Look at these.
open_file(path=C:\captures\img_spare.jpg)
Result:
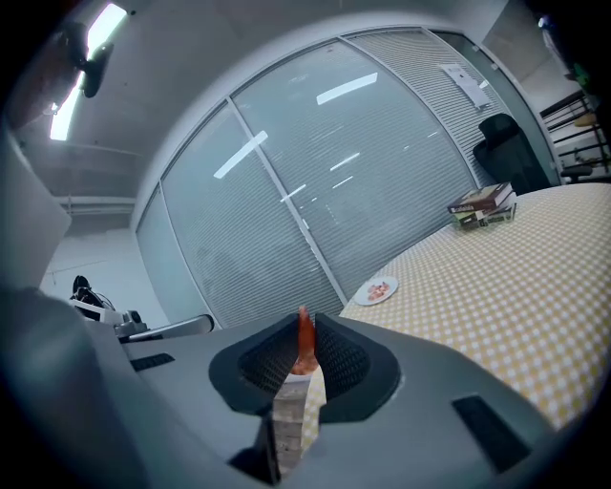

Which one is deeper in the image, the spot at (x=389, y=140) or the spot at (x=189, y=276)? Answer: spot at (x=189, y=276)
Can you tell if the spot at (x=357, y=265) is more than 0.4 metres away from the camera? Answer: yes
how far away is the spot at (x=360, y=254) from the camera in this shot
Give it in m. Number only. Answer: 0.761
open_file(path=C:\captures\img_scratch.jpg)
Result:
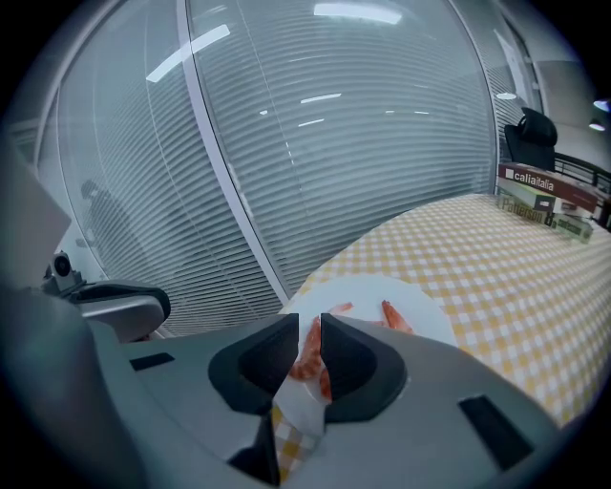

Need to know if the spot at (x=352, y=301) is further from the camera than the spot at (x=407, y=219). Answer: no
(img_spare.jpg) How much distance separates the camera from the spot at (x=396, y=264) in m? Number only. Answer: 0.535
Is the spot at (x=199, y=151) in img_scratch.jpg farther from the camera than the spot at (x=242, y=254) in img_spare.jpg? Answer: no
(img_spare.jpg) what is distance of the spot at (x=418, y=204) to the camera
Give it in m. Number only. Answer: 0.653
